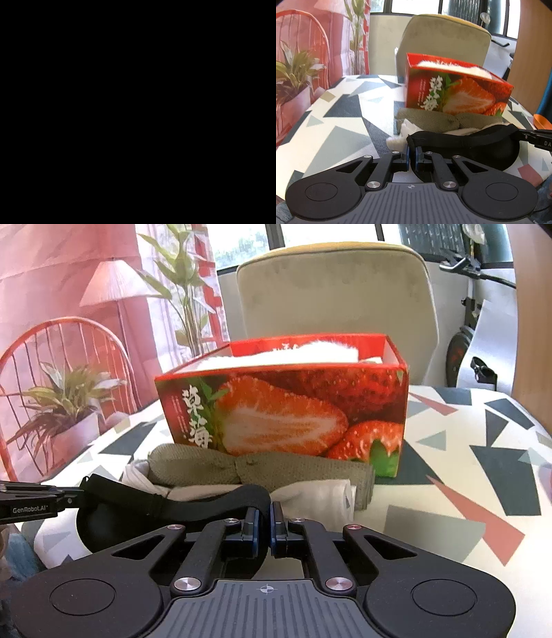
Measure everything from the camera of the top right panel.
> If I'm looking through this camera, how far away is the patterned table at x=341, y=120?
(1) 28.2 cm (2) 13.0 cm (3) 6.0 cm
(1) 28.2 cm
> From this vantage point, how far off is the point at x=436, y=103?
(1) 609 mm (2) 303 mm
(2) 303 mm
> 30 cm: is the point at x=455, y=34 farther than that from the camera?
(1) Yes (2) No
(1) Yes
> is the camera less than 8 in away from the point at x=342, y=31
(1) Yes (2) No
(2) No
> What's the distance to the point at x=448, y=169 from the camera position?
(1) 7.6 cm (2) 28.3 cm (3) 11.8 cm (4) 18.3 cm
(1) 7.6 cm
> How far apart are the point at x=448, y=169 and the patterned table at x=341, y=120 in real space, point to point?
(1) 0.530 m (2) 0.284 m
(2) 0.284 m
